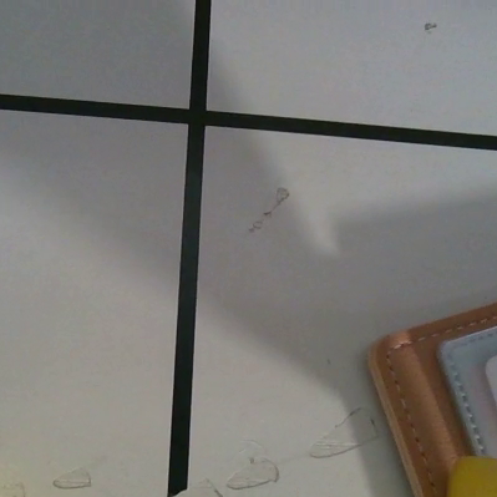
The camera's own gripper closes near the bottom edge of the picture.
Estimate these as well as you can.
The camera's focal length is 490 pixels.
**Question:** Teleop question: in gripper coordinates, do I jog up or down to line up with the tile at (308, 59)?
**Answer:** up

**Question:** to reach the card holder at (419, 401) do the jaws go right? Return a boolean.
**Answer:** true

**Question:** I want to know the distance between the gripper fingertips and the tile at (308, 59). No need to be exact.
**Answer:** 10 cm

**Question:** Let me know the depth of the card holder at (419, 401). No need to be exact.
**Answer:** 10 cm

